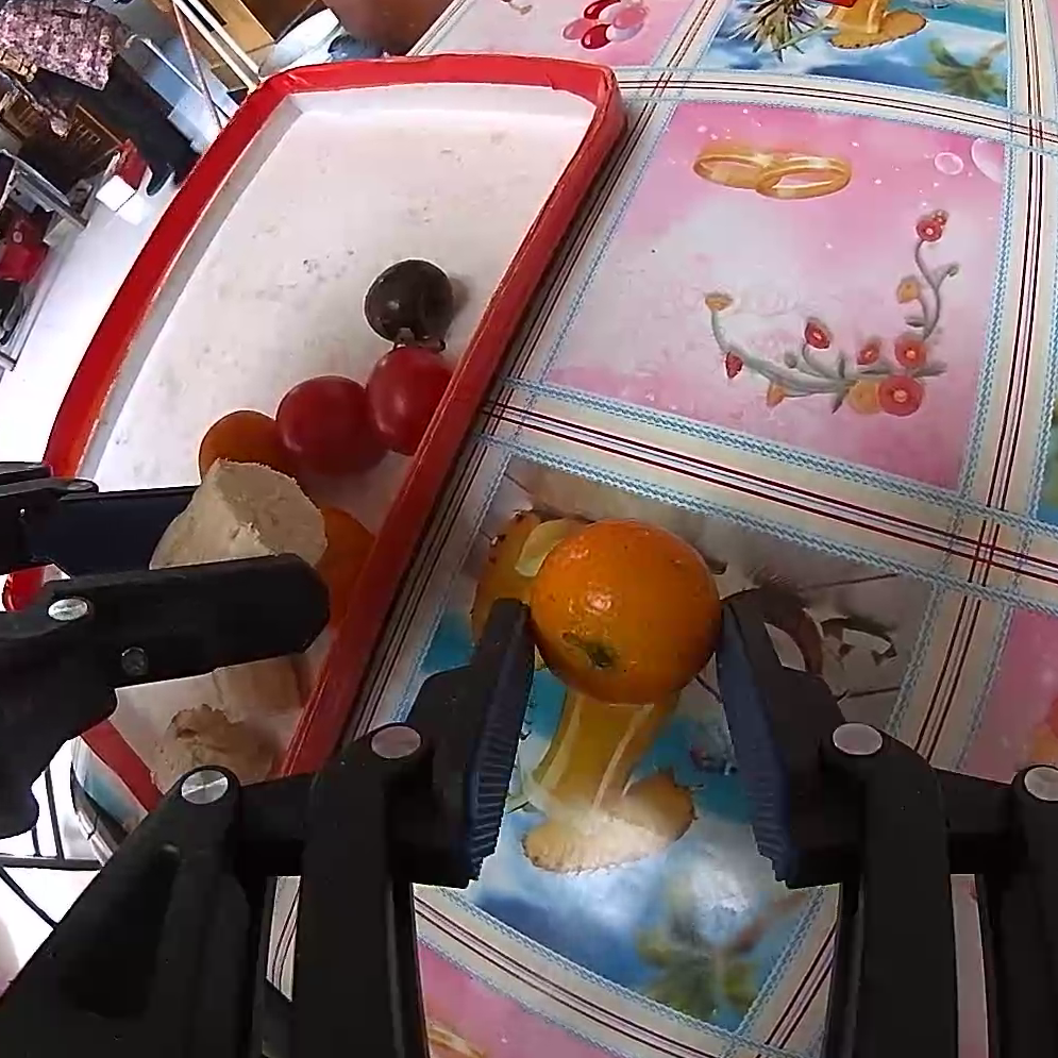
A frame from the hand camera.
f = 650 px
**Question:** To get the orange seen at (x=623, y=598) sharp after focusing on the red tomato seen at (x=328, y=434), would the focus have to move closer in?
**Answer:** yes

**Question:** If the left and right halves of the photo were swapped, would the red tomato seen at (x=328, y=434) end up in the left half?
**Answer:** no

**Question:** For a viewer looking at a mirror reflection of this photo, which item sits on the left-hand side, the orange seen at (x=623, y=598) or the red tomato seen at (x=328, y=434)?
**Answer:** the orange

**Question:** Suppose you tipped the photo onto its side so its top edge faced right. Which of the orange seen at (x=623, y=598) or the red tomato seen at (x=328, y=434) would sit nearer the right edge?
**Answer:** the red tomato

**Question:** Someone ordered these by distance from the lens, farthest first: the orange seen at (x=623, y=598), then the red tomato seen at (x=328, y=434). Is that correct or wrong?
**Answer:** wrong

